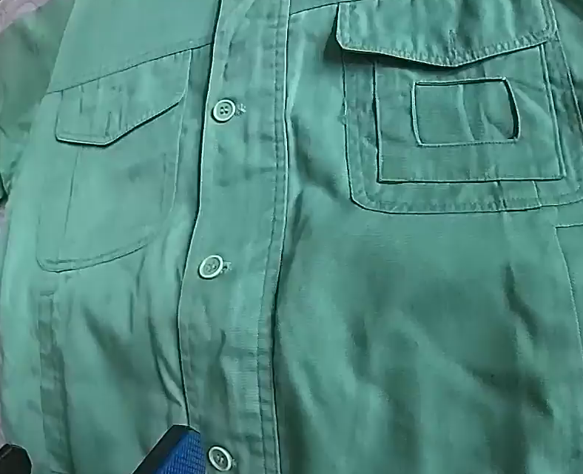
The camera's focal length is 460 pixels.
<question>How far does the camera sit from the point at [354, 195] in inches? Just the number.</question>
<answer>9.9</answer>
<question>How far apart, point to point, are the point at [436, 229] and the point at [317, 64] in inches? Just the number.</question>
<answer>5.4</answer>
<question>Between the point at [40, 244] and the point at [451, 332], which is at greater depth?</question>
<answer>point at [40, 244]</answer>
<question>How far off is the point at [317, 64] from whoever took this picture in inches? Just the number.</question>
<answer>11.2</answer>
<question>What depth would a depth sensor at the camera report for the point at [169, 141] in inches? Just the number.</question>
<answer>12.5</answer>
